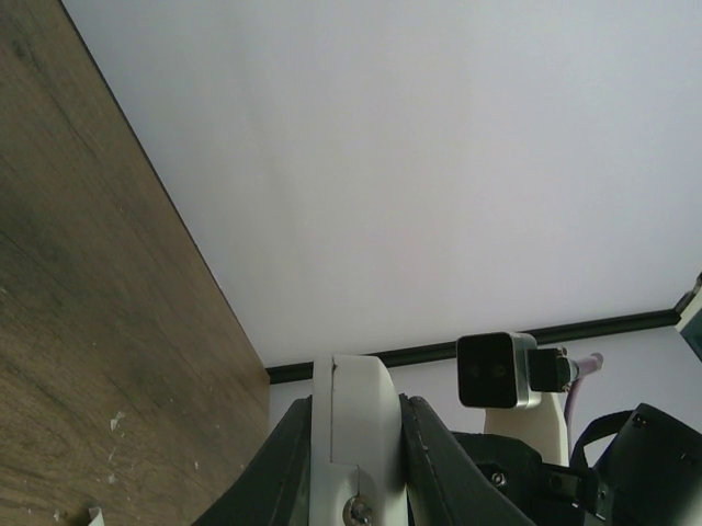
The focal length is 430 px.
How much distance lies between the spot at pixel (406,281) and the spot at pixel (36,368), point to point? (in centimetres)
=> 59.5 centimetres
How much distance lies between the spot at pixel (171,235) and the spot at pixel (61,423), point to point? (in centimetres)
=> 28.5 centimetres
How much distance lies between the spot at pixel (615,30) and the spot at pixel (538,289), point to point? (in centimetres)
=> 49.5 centimetres
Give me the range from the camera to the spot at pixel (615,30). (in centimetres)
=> 49.8 centimetres
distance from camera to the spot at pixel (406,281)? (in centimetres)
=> 79.4 centimetres
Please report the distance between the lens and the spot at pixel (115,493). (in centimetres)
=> 35.2 centimetres
